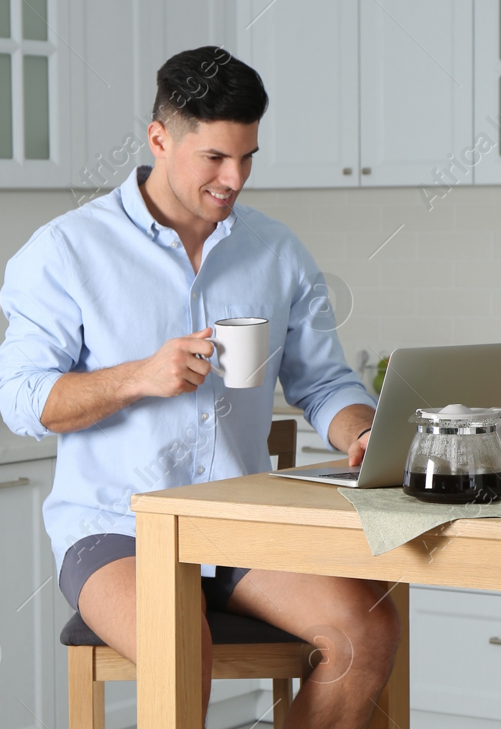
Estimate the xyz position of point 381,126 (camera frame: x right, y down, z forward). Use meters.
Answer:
(0.36, -0.66, 5.08)

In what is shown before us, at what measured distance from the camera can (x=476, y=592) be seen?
4.79 m

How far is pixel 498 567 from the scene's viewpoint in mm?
2127

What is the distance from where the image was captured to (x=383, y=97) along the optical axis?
5066 mm

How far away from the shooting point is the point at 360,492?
230 cm

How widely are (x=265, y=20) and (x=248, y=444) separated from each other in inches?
103

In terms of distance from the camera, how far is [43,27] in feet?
15.2

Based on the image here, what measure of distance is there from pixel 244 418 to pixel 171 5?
2.48 m

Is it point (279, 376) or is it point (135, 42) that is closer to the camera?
point (279, 376)

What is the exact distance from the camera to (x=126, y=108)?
492cm

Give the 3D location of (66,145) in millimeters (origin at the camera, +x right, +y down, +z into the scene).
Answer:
(-481, -573, 4721)

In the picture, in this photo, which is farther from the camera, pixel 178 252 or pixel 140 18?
pixel 140 18

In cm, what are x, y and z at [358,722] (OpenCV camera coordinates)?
(15, 51, 253)

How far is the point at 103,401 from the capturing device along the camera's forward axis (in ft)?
8.59

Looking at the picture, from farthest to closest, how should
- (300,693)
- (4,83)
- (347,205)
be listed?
(347,205)
(4,83)
(300,693)

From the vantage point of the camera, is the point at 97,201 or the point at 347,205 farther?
the point at 347,205

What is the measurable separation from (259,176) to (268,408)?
7.95ft

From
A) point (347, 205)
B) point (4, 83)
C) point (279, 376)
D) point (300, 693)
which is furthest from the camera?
point (347, 205)

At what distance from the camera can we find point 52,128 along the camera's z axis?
4674 mm

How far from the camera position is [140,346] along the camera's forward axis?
9.14ft

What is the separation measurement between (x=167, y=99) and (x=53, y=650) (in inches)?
77.8

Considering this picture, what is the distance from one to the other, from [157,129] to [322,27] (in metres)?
2.48

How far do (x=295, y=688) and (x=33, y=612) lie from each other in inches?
27.3
